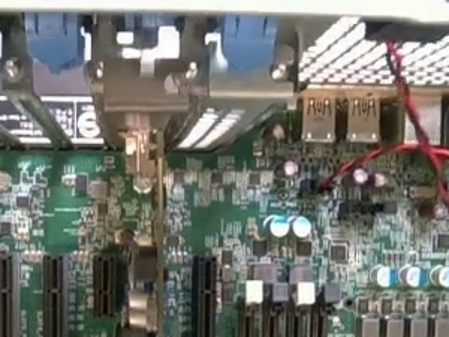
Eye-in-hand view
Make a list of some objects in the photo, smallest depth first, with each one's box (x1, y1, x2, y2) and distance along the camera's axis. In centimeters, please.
- blue plastic clip: [220, 15, 278, 72]; 12.3 cm
- blue plastic clip: [24, 13, 85, 73]; 12.3 cm

